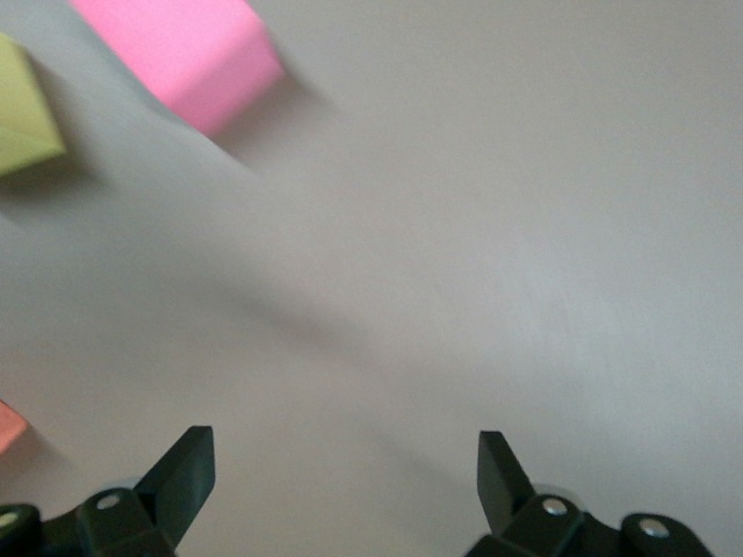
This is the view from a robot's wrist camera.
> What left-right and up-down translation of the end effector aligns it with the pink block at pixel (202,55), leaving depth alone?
2.6 inches to the left, then 6.3 inches up
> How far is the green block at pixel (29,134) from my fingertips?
9.0 inches
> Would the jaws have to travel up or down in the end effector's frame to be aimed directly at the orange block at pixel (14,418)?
down
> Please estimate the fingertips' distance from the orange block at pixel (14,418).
9.1 inches
